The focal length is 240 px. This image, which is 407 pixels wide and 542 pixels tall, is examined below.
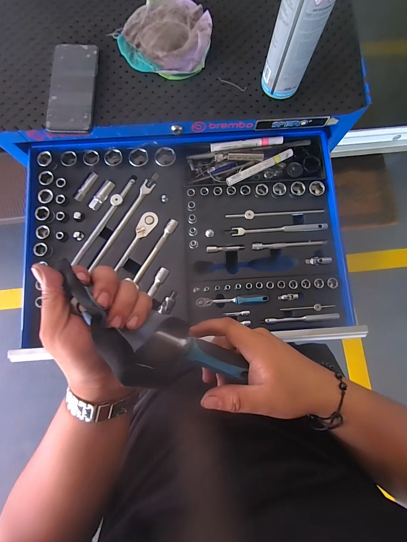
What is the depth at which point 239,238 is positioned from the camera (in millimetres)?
465

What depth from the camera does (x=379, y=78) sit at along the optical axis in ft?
5.240

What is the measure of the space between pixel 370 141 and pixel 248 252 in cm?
148.0

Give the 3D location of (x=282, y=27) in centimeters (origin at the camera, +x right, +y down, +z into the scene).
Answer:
(10.7, -33.0, 32.6)

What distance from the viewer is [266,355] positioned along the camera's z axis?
23.1cm

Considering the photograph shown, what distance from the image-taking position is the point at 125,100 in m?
0.412

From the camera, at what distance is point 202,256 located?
0.458 metres

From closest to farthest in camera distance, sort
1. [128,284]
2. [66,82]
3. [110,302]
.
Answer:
[110,302] < [128,284] < [66,82]

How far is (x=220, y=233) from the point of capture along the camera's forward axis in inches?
18.37

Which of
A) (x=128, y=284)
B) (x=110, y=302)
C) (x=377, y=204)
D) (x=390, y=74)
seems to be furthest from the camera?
(x=390, y=74)

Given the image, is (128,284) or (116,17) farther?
(116,17)

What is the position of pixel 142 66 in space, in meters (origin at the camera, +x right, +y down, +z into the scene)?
(-0.105, -0.353, 0.414)

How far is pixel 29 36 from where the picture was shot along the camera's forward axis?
430 mm

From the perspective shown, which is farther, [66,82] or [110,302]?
[66,82]

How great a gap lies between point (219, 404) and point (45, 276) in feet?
0.623

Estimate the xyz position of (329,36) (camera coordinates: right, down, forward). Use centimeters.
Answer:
(22.2, -41.3, 42.3)

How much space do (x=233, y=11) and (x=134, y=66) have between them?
0.211 m

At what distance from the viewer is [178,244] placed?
46.2cm

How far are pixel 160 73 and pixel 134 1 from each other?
157 mm

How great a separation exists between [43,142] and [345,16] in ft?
1.930

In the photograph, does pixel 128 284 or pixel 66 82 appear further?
pixel 66 82

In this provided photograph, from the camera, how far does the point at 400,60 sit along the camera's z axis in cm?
149.3

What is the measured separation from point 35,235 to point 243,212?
39.2 centimetres
